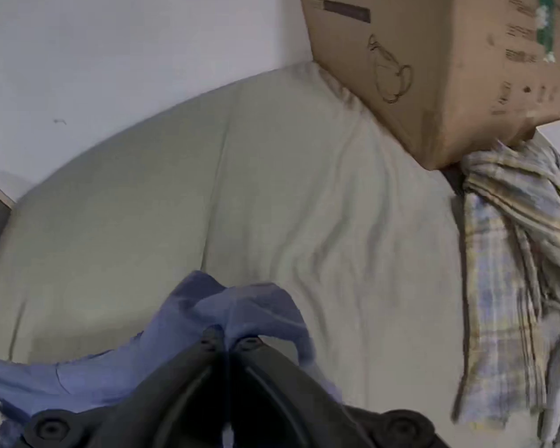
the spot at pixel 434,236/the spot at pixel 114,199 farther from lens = spot at pixel 114,199
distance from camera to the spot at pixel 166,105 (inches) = 29.2
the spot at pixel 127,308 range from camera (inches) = 13.0
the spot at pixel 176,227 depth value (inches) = 16.0
